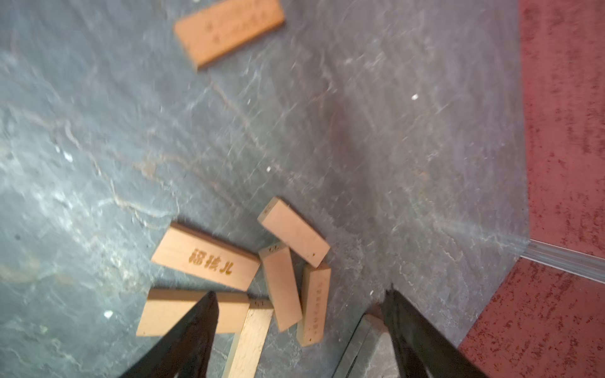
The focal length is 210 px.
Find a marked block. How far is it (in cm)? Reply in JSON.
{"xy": [187, 251], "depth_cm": 15.1}
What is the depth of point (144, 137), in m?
0.14
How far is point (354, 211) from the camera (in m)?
0.24
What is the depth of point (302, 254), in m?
0.20
